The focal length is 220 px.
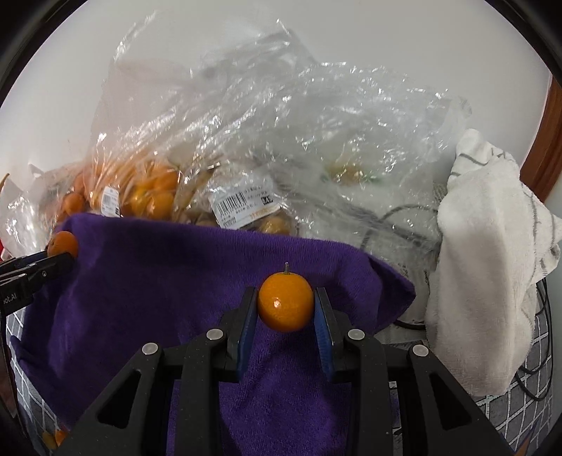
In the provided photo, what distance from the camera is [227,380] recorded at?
0.064 metres

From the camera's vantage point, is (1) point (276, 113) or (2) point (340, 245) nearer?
(2) point (340, 245)

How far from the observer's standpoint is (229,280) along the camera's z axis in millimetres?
157

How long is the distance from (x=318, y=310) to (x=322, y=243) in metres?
0.053

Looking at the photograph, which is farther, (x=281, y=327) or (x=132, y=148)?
(x=132, y=148)

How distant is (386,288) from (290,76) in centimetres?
19.9

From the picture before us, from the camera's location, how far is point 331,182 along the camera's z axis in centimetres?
19.2

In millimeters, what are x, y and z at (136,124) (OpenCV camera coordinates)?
(-177, -137, 187)

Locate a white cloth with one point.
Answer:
(492,245)

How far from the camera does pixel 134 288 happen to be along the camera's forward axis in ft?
0.505

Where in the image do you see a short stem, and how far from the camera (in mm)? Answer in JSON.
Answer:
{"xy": [287, 268], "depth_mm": 124}

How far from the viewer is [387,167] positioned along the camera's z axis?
0.607ft

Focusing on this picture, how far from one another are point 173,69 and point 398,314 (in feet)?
1.034

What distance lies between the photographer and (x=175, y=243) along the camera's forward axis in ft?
0.517

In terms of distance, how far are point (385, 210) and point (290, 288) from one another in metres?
0.136

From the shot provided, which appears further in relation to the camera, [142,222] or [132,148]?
[132,148]

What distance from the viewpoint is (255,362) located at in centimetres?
12.4

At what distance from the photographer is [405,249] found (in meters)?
0.173

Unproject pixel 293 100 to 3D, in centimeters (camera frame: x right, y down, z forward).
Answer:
(0.8, -12.1, 16.2)
